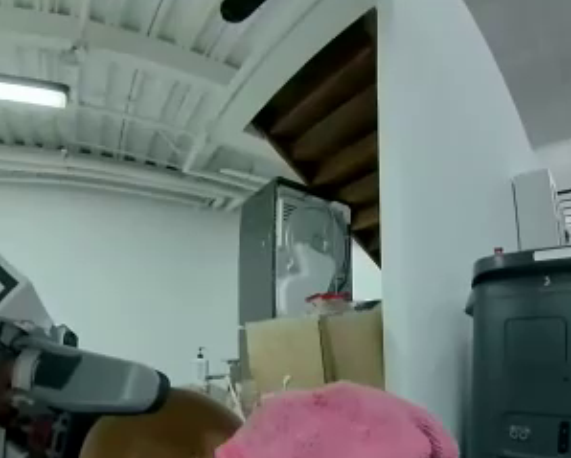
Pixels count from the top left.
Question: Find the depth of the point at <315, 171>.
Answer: about 266.9 cm

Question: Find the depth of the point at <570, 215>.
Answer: about 351.7 cm

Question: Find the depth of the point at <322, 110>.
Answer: about 219.7 cm

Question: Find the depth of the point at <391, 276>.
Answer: about 82.6 cm

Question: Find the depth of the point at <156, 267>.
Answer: about 322.6 cm

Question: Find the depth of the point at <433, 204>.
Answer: about 98.4 cm

